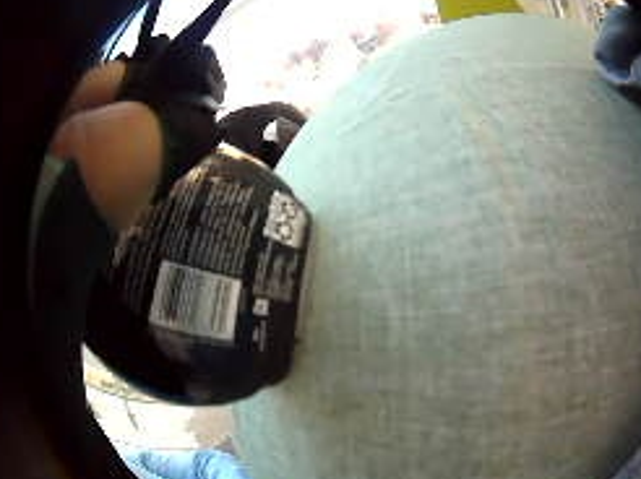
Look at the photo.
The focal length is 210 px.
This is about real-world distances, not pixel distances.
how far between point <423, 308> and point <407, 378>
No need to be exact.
29 millimetres
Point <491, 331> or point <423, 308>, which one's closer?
Point <491, 331>
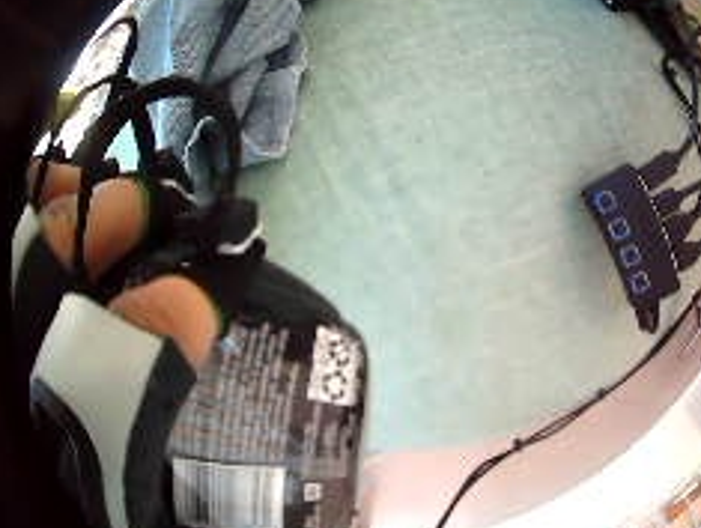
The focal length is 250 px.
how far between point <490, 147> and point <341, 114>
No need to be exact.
97 millimetres
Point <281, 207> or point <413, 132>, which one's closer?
Point <413, 132>
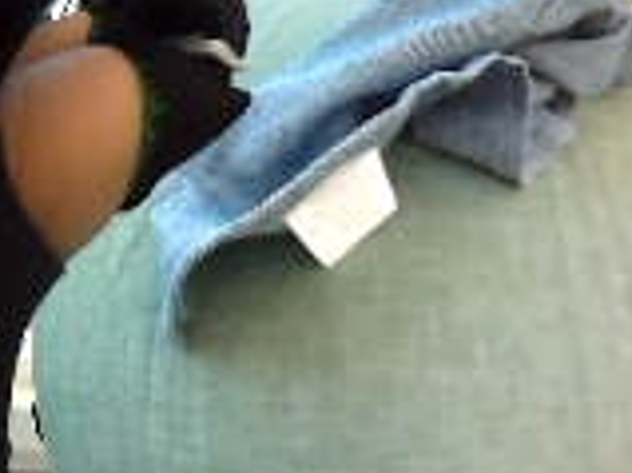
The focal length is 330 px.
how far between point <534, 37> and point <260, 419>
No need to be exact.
216 millimetres
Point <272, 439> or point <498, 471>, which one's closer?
Point <498, 471>
